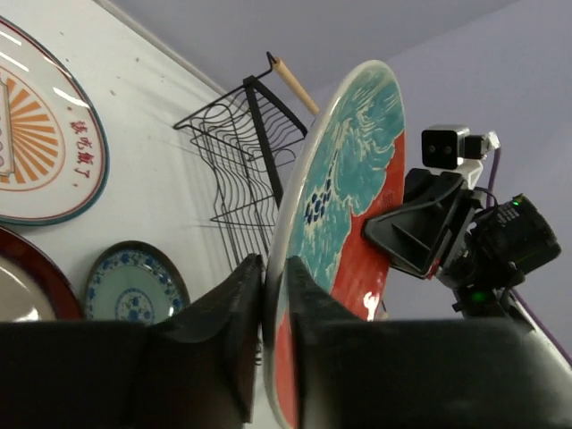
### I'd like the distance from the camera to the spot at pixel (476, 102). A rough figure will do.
Roughly 80 centimeters.

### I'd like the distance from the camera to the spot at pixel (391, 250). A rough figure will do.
Roughly 29 centimeters.

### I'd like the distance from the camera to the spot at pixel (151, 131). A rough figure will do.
Roughly 51 centimeters.

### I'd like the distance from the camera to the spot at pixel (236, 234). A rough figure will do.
Roughly 65 centimeters.

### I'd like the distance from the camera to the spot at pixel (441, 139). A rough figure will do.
Roughly 35 centimeters.

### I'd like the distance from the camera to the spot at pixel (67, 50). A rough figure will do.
Roughly 40 centimeters.

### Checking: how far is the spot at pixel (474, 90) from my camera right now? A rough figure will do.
Roughly 80 centimeters.

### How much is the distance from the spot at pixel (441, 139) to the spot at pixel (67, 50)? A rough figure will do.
Roughly 43 centimeters.

